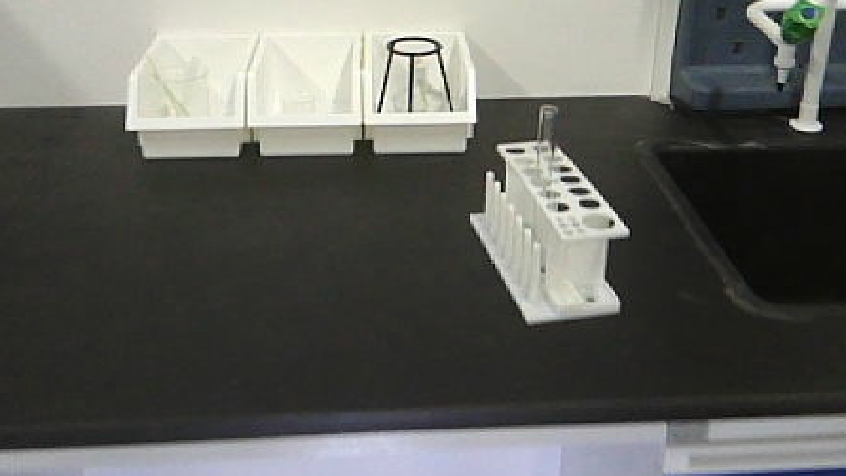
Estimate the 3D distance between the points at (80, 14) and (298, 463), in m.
0.75
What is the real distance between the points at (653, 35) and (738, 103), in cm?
16.8
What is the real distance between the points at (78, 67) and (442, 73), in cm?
56.6
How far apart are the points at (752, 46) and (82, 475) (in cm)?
116.1
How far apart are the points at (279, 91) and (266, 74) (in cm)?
4.0
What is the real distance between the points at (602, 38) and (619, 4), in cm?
5.7
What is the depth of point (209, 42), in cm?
143.9
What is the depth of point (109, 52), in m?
1.46
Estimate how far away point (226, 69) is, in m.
1.45
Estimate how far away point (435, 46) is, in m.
1.45
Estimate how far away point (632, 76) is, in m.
1.51
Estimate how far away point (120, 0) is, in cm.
143.3
